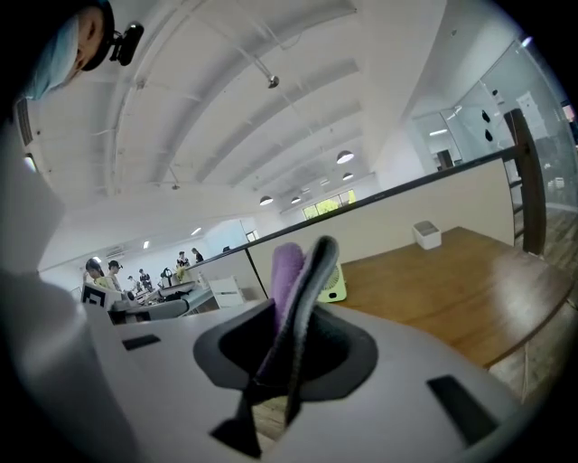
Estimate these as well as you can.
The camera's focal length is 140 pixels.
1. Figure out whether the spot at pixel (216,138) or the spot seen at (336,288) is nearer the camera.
the spot seen at (336,288)
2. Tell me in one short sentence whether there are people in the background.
Yes, there are several people in the background.
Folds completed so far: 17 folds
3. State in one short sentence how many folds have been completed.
17 folds have been completed so far.
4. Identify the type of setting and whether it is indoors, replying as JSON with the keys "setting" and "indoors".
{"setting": "large open workspace", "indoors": true}
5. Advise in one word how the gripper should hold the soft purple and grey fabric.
Gently
